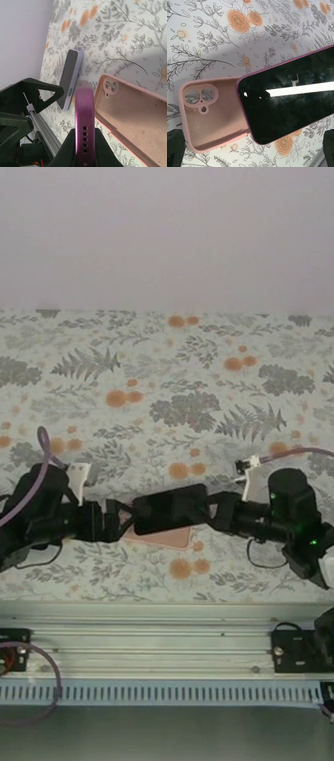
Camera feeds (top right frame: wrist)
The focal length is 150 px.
Left or right: where is the pink phone case at pixel [207, 120] relative to the jaws? Tell me briefly.
It's left for the pink phone case at pixel [207, 120].
What forward advance puts the fingertips level with the pink phone case at pixel [207, 120]? Tell me briefly.
Around 0.063 m forward.
